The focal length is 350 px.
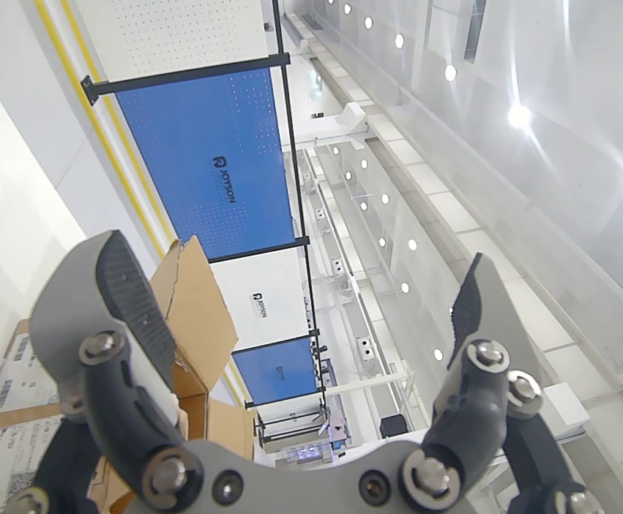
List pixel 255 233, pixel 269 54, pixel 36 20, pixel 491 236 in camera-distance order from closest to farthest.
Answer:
pixel 36 20
pixel 269 54
pixel 255 233
pixel 491 236

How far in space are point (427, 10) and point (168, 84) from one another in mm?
9790

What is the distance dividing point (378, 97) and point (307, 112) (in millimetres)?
2453

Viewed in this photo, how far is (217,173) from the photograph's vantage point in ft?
7.98

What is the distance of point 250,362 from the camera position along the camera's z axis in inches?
165.20

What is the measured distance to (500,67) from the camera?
7.83m

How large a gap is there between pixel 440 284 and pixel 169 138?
8381 mm

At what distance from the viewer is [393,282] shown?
10.58 m

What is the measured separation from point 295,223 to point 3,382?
2569mm

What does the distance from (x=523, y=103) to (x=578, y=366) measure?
569.3 cm

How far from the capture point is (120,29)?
1.78m

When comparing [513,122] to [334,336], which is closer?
[513,122]

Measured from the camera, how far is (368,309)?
10065mm

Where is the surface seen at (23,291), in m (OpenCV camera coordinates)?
(-0.386, 0.047, 0.449)

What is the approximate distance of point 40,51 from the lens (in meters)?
1.51

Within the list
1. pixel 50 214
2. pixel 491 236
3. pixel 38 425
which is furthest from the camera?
pixel 491 236

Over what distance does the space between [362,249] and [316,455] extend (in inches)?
233.98

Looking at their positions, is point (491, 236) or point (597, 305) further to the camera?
point (491, 236)

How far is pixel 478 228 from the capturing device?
872.8 centimetres

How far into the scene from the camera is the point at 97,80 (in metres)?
1.98

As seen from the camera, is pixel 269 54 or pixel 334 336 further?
pixel 334 336

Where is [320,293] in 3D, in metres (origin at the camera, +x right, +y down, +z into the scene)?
(0.267, 1.057, 10.135)

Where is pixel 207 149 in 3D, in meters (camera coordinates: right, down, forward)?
(-0.698, -0.724, 2.307)
